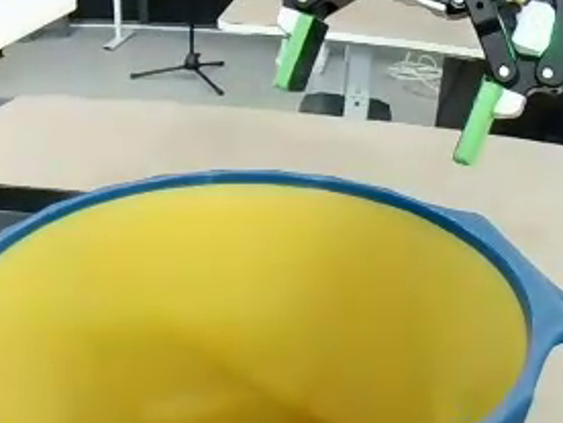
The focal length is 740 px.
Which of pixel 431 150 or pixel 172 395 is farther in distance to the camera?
pixel 431 150

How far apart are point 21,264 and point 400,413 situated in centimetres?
6.9

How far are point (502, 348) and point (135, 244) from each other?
0.06 metres

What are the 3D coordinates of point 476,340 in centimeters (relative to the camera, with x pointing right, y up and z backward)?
(2.9, -1.9, -10.7)

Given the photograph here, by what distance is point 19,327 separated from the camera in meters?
0.11

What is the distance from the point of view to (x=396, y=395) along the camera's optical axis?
0.409ft

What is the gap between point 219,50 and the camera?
164.62 inches

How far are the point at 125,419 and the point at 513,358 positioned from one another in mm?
70

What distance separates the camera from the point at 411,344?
120 millimetres

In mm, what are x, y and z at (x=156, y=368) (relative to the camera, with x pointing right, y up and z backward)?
(-22, -28, -128)

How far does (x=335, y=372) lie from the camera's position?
13.1 cm

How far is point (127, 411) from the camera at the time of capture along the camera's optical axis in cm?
12.6

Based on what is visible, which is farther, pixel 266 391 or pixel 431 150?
pixel 431 150

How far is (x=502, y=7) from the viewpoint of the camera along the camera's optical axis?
0.32 metres

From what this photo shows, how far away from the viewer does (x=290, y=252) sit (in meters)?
0.13

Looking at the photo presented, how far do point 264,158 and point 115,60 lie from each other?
11.617 feet

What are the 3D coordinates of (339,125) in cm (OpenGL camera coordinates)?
(5.1, 7.5, -63.7)

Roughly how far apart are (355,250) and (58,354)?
2.05 inches

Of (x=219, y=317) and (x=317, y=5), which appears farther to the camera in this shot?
(x=317, y=5)

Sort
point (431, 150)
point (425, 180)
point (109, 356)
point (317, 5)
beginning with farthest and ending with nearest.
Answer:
point (431, 150) → point (425, 180) → point (317, 5) → point (109, 356)

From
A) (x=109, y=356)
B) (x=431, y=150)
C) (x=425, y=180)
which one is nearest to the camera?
(x=109, y=356)

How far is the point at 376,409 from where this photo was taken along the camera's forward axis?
0.420 feet

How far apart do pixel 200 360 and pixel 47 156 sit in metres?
0.45
